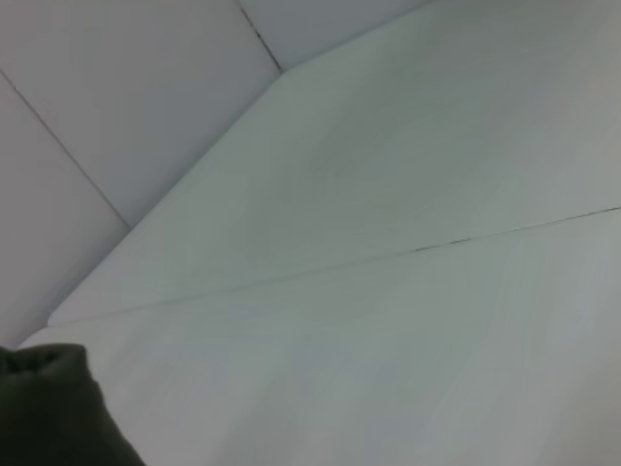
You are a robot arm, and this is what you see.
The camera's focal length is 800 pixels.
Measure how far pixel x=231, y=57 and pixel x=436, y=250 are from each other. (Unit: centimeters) 78.3 centimeters
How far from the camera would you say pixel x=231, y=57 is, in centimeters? 124.6 centimeters
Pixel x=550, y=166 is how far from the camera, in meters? 0.553 meters
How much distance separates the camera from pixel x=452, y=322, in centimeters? 46.4 centimeters
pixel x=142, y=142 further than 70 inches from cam no
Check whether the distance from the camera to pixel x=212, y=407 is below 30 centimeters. no
